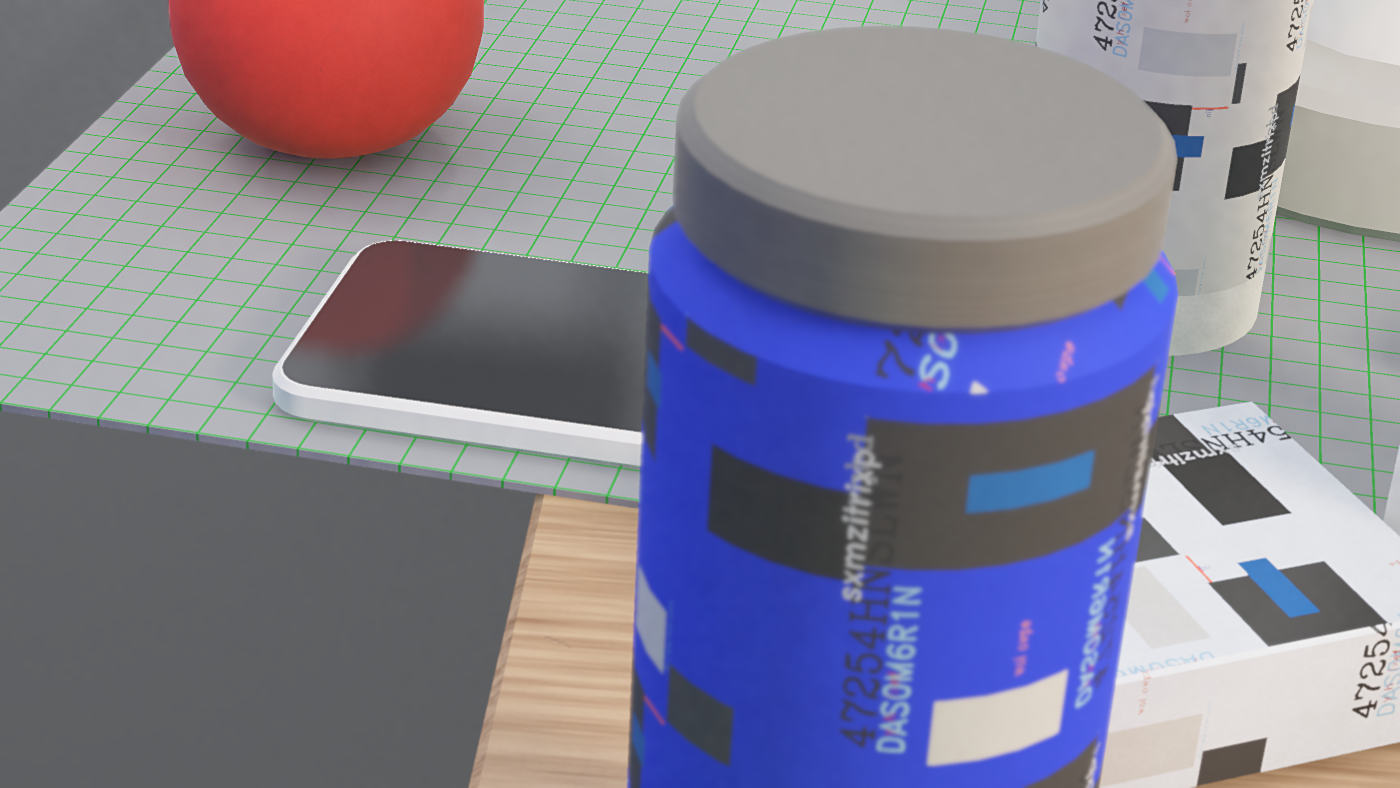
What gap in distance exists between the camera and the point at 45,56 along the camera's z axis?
2.615 m

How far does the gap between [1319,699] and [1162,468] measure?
0.058 meters

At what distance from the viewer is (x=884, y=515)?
296 millimetres

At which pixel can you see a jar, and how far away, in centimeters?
(896, 415), 29.0 centimeters

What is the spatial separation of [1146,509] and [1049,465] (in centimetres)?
16.4

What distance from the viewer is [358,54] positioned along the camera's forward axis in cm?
59.0

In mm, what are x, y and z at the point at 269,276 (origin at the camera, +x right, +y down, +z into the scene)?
(-98, -27, 575)

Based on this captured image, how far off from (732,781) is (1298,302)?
305 mm

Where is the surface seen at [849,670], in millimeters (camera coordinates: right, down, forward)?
(18, 34, 308)

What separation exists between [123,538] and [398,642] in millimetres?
242

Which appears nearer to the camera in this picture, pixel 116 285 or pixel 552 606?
pixel 552 606

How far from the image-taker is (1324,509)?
0.458m

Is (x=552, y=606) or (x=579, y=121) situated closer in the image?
(x=552, y=606)

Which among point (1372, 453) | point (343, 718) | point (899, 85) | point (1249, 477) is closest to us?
point (899, 85)

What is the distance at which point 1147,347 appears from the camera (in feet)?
0.986

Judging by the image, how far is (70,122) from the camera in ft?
8.126

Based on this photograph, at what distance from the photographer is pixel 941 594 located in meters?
0.302

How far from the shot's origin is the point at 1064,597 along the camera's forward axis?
0.310 meters
